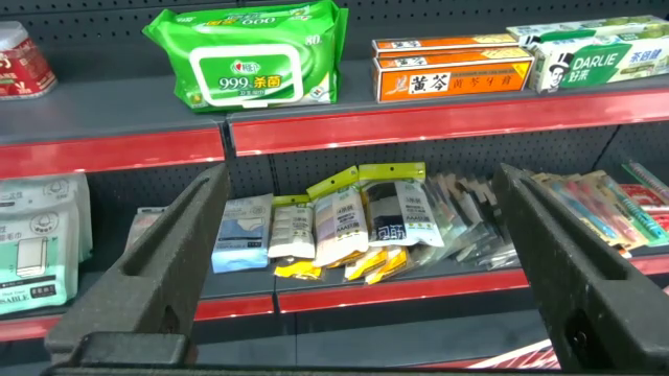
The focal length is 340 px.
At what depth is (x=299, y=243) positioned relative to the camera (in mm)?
739

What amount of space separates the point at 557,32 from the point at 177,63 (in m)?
0.477

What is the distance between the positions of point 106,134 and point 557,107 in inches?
21.84

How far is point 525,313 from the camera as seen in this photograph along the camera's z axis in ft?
3.494

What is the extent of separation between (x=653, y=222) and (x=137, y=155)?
3.546 feet

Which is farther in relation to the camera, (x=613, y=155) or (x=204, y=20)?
(x=613, y=155)

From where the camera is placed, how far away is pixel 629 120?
459 millimetres

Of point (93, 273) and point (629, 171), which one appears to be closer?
point (93, 273)

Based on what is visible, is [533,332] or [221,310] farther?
[533,332]

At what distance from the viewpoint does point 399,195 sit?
0.748 metres

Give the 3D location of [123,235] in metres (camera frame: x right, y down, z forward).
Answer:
(-0.481, 0.113, 0.834)

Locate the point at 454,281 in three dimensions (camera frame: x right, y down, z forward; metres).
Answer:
(0.259, 0.191, 0.711)

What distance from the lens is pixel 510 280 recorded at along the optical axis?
722mm

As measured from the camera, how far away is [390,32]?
599mm

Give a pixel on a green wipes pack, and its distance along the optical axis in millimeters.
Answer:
(249,55), 364 millimeters

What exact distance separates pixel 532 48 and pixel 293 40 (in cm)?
29.6

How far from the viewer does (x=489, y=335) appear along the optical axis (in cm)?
102.1

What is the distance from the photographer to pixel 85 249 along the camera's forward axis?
2.586 feet
